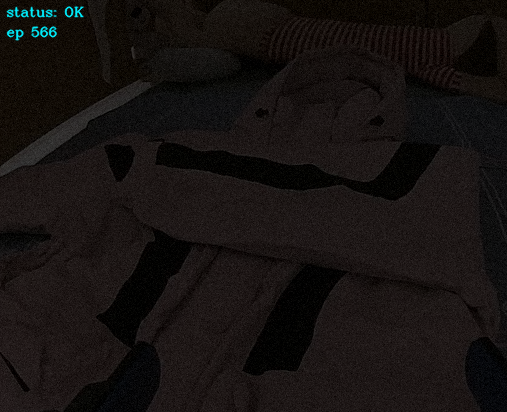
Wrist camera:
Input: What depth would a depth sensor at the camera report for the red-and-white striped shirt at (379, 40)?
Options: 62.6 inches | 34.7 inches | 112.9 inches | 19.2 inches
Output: 34.7 inches
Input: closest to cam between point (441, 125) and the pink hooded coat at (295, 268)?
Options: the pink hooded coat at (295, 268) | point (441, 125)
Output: the pink hooded coat at (295, 268)
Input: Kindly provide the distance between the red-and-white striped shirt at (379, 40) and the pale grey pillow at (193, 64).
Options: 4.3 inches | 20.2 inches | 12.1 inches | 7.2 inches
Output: 20.2 inches
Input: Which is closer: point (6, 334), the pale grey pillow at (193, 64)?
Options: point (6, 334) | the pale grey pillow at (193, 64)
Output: point (6, 334)
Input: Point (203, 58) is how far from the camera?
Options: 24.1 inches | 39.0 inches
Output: 39.0 inches
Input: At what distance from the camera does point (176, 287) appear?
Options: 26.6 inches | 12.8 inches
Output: 12.8 inches
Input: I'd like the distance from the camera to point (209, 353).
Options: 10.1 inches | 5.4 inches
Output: 10.1 inches
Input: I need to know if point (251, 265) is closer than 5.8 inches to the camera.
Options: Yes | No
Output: No
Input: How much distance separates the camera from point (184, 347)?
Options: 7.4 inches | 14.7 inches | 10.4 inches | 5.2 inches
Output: 10.4 inches
